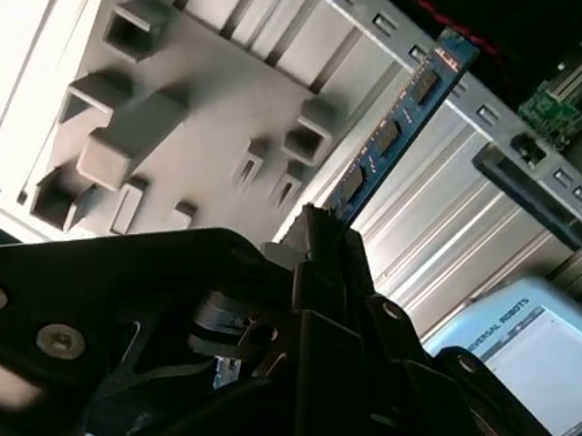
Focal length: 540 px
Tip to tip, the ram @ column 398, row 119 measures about 6.0 centimetres.
